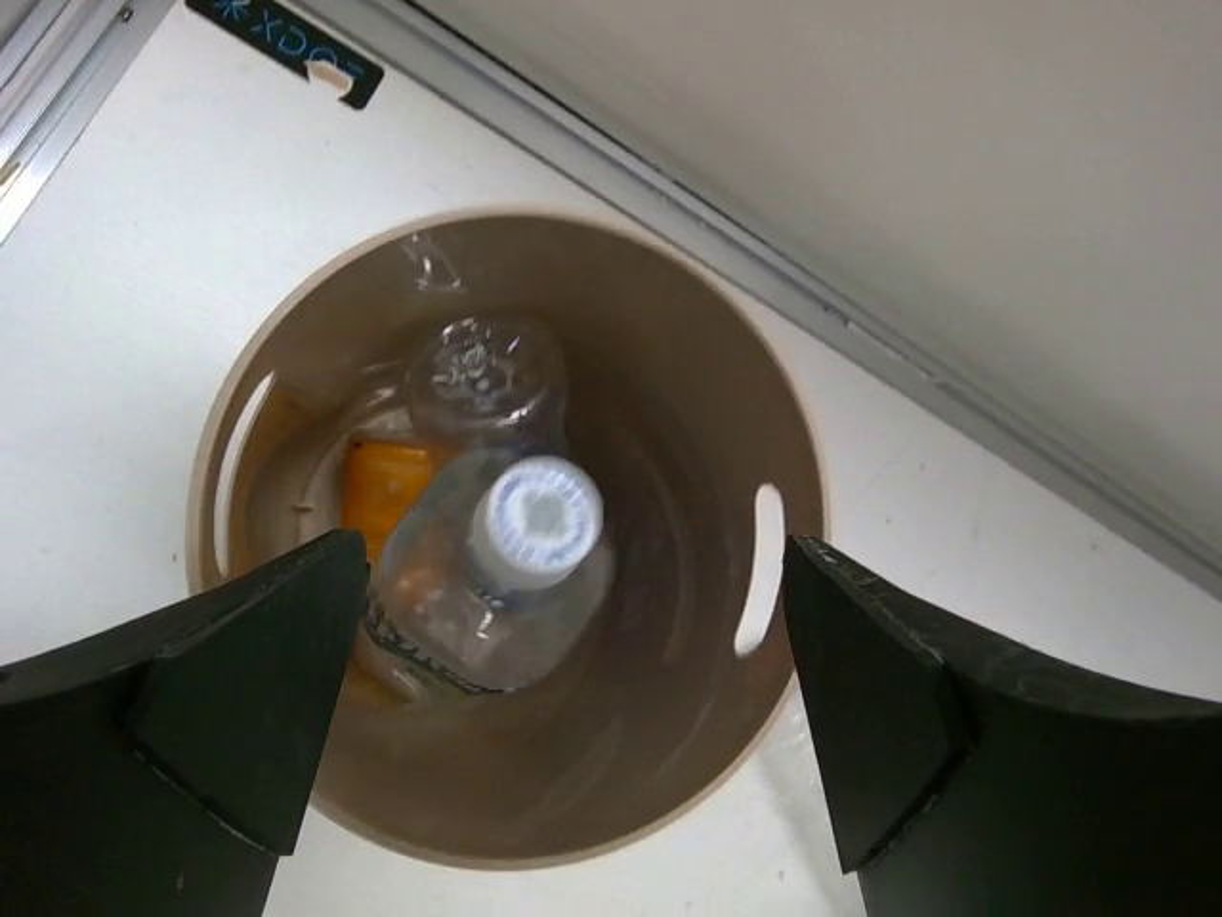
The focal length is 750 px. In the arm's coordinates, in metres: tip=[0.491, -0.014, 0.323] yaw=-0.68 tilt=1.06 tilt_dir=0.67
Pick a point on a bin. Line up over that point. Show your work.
Bin: at (716, 411)
Spot straight below the gripper: (391, 559)
Gap right in the image ≈ 0.096 m
Gap up in the image ≈ 0.056 m
Image right, in the arm's axes = (cos(yaw), sin(yaw)) = (cos(-0.68), sin(-0.68)) = (0.778, -0.629)
Image up, in the arm's axes = (-sin(yaw), cos(yaw)) = (0.629, 0.778)
Move = gap right × image right + gap up × image up = 0.096 × (0.778, -0.629) + 0.056 × (0.629, 0.778) = (0.110, -0.017) m
New position = tip + move = (0.491, -0.014) + (0.110, -0.017) = (0.601, -0.031) m
Length of the move = √(0.110² + (-0.017)²) = 0.111 m
Lined up to begin with (within 0.02 m)? 0.111 ≥ 0.02, so no
